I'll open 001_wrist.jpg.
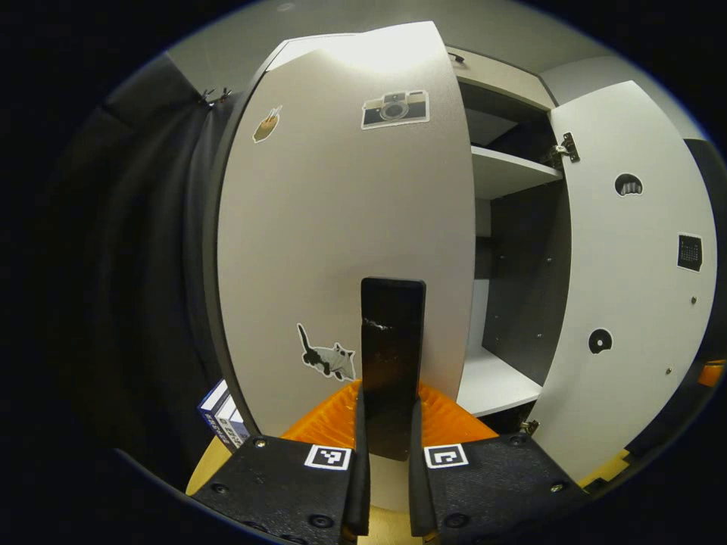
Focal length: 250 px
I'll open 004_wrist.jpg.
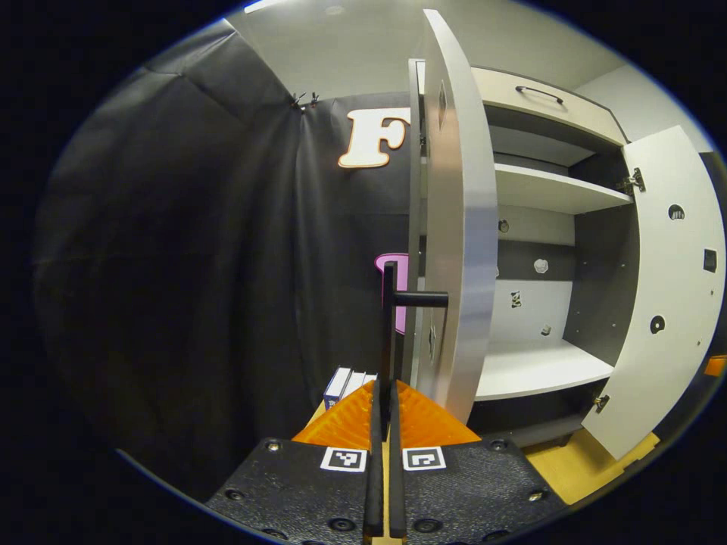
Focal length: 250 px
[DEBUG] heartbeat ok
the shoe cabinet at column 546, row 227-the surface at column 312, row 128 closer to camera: the shoe cabinet at column 546, row 227
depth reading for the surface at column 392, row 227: 0.674 m
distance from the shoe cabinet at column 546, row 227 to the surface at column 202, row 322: 0.891 m
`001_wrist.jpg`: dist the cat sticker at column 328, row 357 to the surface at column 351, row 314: 0.038 m
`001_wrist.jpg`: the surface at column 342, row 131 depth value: 0.138 m
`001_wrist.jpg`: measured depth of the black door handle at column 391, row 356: 0.100 m
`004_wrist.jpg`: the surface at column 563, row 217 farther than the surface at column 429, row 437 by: 0.358 m
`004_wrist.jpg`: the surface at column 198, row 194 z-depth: 0.485 m
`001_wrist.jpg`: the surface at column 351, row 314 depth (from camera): 0.148 m
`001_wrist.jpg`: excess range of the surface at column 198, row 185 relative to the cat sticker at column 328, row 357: 0.418 m
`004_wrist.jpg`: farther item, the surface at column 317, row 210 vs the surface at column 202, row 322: the surface at column 317, row 210
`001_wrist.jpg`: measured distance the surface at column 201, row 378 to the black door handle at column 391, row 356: 0.841 m
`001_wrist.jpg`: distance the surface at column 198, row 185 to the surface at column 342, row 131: 0.682 m
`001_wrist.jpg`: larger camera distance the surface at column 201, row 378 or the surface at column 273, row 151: the surface at column 201, row 378
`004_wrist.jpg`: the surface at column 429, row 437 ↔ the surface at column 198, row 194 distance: 0.681 m
